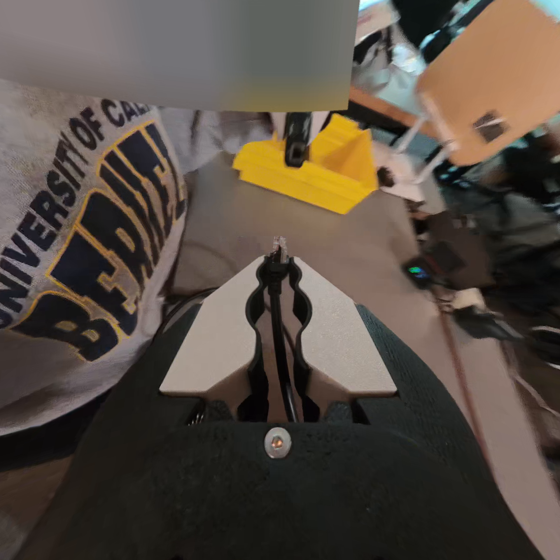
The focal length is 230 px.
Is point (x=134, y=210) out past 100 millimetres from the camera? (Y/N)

Y

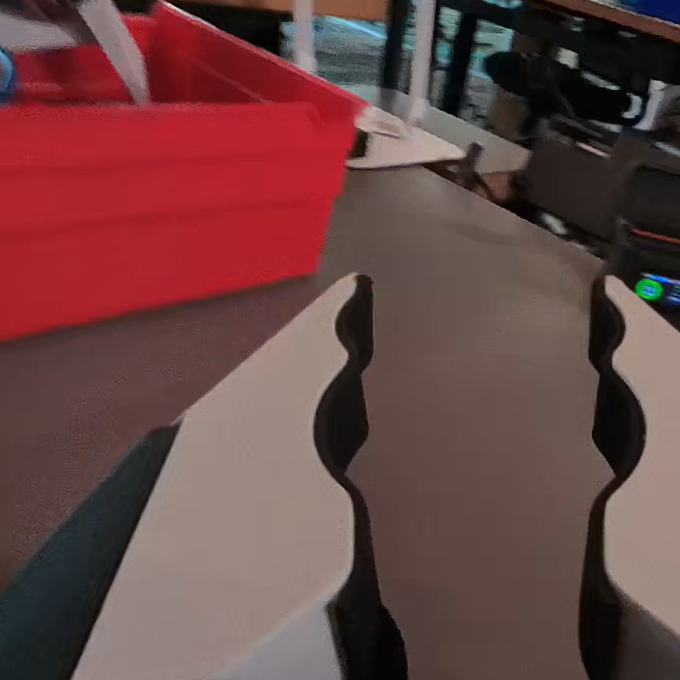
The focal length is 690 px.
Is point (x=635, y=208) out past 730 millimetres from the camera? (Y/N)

N

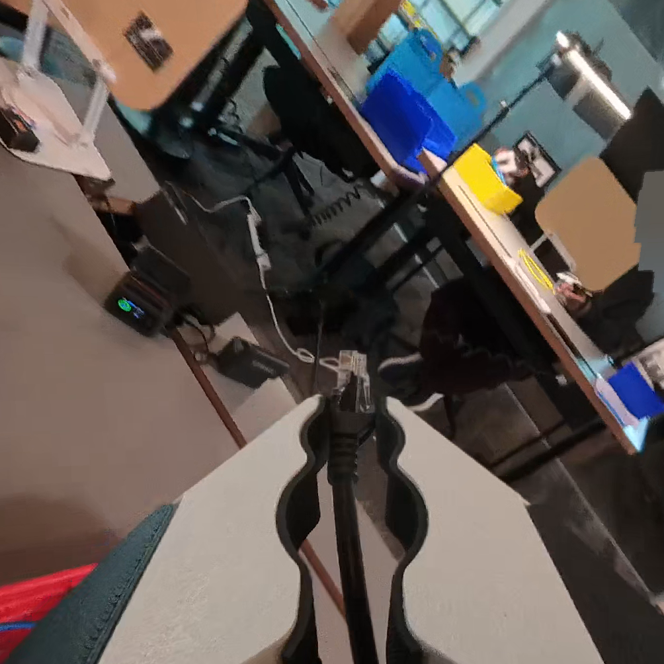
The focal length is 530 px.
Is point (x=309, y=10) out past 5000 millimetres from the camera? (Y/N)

N

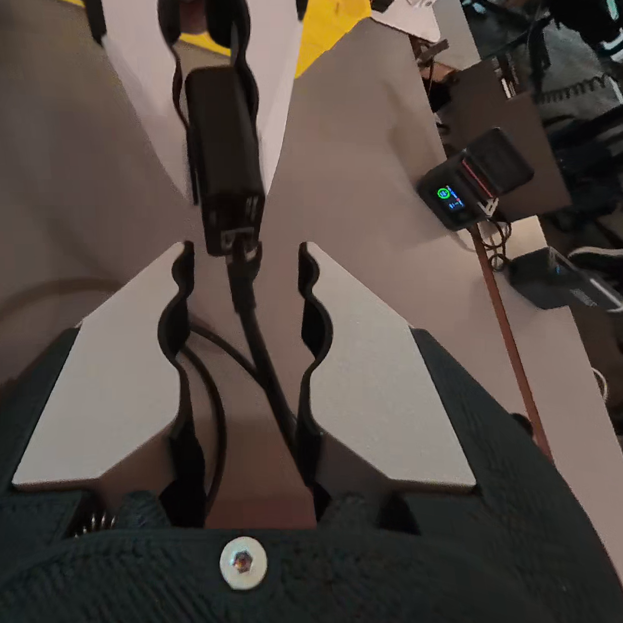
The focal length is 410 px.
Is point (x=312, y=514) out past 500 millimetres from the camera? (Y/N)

N

